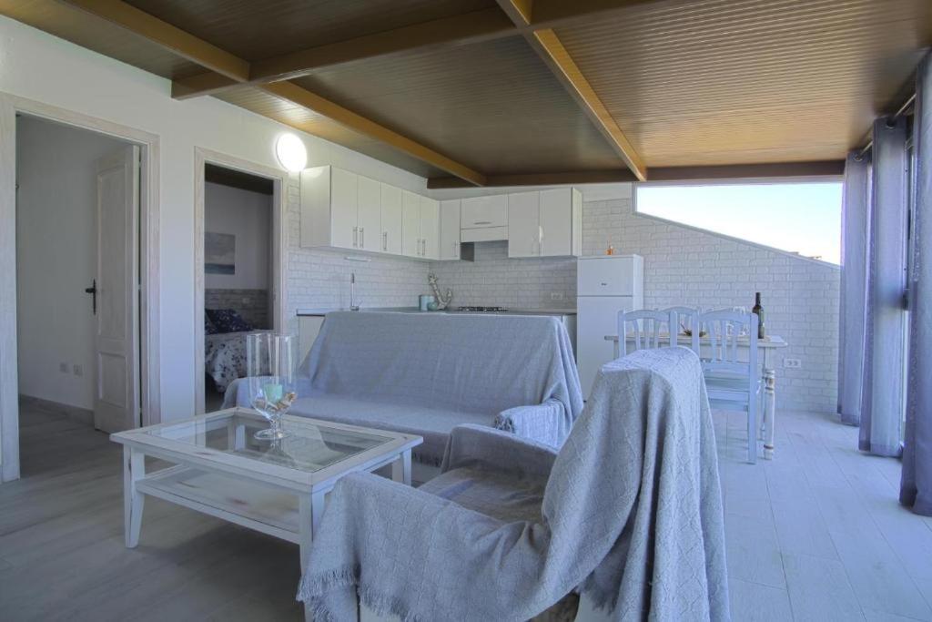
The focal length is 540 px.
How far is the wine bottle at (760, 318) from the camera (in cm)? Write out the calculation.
Edges: (755, 292), (761, 339)
Real size ≈ 34.6 cm
Size in the image = sqrt((761 - 755)^2 + (339 - 292)^2) = 47 px
Distance = focal length * real size / size in the image = 540 * 34.6 / 47 = 397.5 cm
